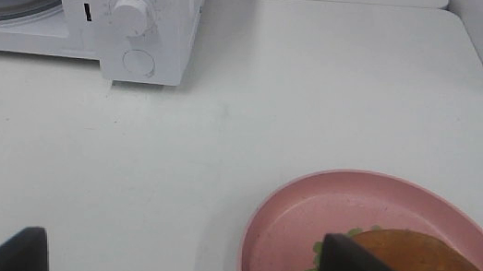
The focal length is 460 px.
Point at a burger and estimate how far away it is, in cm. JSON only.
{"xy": [416, 255], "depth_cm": 28.1}
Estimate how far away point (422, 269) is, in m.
0.273
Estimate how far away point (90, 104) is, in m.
0.516
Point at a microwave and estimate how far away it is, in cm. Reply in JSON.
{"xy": [116, 2], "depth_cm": 45.1}
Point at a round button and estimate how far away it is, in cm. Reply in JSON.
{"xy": [138, 63], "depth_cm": 50.5}
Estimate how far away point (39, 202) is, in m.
0.422
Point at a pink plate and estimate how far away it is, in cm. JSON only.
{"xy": [321, 203], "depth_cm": 40.7}
